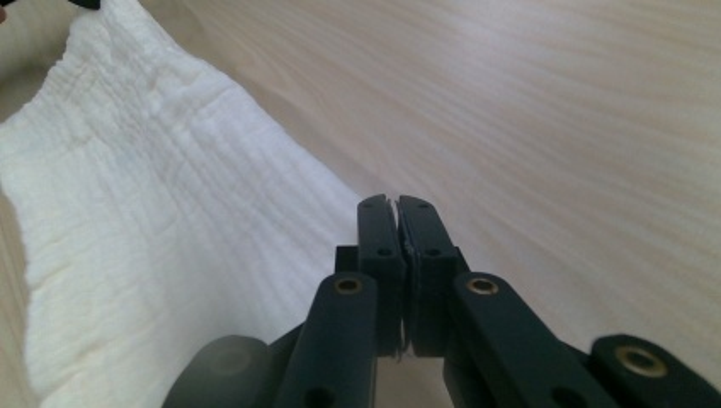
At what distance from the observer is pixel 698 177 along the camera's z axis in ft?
0.462

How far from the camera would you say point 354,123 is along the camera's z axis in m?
0.194

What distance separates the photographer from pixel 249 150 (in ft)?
0.613

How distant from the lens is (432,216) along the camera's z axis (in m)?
0.092

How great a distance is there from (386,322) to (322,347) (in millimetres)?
26

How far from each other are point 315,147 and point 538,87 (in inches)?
4.52

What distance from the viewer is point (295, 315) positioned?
0.126 meters

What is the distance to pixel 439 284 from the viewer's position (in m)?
0.076

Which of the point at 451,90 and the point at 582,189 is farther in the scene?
the point at 451,90

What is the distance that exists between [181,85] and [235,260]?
126 millimetres

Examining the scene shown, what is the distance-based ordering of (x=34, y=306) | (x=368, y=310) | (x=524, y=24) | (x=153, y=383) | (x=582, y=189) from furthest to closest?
(x=524, y=24) → (x=34, y=306) → (x=582, y=189) → (x=153, y=383) → (x=368, y=310)

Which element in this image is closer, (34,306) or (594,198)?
(594,198)

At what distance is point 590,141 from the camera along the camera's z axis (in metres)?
0.159

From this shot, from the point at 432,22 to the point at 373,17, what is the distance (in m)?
0.041

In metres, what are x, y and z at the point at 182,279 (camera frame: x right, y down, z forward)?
(-0.077, 0.033, 0.160)

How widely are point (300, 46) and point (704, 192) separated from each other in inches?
8.72

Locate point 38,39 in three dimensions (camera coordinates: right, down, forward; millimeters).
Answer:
(-296, -151, 339)

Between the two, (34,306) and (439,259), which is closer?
(439,259)

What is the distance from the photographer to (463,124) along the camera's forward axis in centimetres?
17.8

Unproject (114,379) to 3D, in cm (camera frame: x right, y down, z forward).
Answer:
(-8.7, 6.3, 13.0)

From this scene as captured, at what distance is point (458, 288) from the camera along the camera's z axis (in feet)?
0.225

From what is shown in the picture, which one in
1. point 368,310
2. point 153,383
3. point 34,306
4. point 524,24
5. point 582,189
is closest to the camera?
point 368,310

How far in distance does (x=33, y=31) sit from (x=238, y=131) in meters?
0.318
